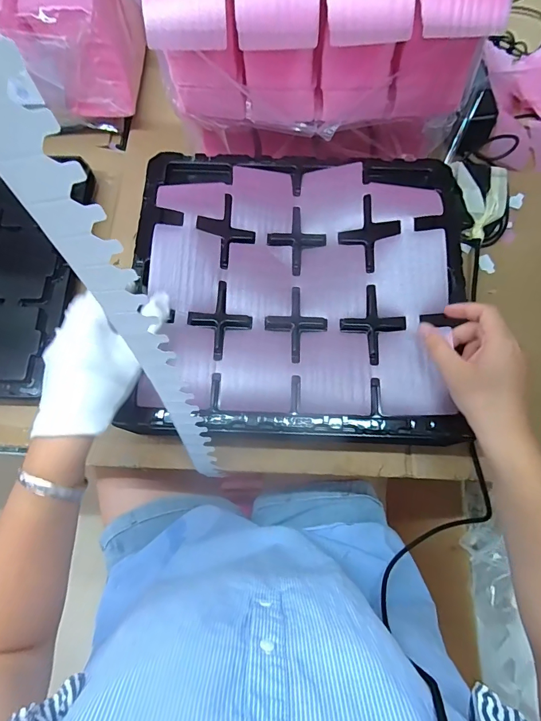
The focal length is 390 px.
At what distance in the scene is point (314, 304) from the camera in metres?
0.43

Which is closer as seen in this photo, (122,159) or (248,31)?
(248,31)

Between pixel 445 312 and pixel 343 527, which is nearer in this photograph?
pixel 445 312

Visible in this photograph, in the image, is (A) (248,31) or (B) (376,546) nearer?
(A) (248,31)

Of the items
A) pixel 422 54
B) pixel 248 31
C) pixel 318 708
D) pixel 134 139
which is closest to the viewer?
pixel 318 708

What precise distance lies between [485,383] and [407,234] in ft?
0.59

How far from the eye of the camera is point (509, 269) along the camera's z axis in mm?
517

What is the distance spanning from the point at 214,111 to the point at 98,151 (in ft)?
0.77

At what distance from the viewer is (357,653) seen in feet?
0.87

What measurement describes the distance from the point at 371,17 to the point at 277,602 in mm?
516

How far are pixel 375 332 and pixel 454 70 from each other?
27.9 centimetres

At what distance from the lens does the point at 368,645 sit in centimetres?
27.2

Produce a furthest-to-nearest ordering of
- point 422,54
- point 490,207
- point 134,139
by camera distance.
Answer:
point 134,139, point 490,207, point 422,54

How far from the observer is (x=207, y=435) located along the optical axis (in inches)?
15.19

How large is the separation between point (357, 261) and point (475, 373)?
17.7 cm

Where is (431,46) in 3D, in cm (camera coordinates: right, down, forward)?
(15.9, -31.0, 38.3)

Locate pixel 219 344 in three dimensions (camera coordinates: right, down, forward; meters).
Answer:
(-0.054, -0.017, 0.415)

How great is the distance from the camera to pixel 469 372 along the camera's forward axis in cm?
34.6

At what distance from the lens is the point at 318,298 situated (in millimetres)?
434

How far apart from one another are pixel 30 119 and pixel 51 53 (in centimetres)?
49.1

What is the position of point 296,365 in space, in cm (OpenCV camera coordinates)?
(2.7, 0.6, 40.9)

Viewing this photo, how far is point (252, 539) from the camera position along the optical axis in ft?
1.62

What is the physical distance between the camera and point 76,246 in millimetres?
185
